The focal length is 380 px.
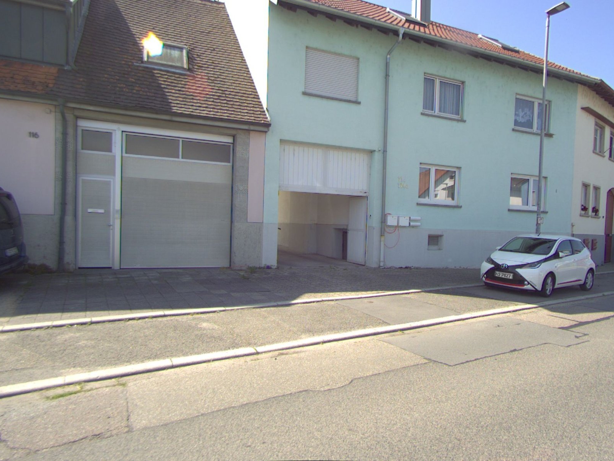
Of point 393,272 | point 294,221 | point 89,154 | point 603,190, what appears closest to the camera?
point 89,154

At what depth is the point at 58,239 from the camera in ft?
29.1

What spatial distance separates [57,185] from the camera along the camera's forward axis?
29.0ft

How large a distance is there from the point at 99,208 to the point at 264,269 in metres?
4.35

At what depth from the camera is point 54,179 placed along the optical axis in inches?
347

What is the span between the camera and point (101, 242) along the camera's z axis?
960cm

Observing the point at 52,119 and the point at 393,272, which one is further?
the point at 393,272

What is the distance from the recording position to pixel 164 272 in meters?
8.83

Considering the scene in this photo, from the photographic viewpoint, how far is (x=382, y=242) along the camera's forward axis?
1208 centimetres

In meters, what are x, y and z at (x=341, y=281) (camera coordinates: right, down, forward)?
(0.83, 1.18, 9.06)

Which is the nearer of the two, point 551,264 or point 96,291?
point 96,291

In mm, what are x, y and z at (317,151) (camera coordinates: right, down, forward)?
(337, -2301, 11507)

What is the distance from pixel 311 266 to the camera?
10672 millimetres

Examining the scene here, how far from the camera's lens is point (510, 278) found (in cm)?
942

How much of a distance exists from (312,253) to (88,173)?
757 centimetres

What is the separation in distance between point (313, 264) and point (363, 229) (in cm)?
229

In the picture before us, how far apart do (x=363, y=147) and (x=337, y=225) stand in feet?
11.3

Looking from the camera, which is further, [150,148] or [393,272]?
[393,272]

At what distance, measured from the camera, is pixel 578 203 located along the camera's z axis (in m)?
16.7

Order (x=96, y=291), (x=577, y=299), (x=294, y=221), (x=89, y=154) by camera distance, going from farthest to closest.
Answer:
(x=294, y=221), (x=89, y=154), (x=577, y=299), (x=96, y=291)

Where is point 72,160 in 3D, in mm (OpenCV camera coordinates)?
(-5659, -1614, 9253)

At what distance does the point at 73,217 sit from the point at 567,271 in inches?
498

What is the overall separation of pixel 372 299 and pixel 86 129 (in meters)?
7.86
